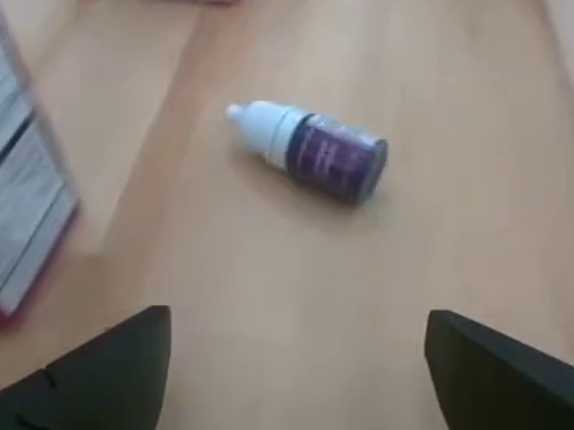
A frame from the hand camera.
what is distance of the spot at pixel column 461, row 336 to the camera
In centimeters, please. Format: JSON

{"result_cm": 9.1}

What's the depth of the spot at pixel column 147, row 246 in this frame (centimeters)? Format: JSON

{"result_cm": 13.7}

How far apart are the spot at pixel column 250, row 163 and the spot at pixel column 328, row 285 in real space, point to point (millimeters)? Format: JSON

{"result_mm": 48}

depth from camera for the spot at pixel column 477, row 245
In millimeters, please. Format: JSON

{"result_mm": 140}

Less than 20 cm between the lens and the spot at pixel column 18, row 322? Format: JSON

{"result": true}

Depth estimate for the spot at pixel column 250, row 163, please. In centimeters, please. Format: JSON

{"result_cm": 15.8}

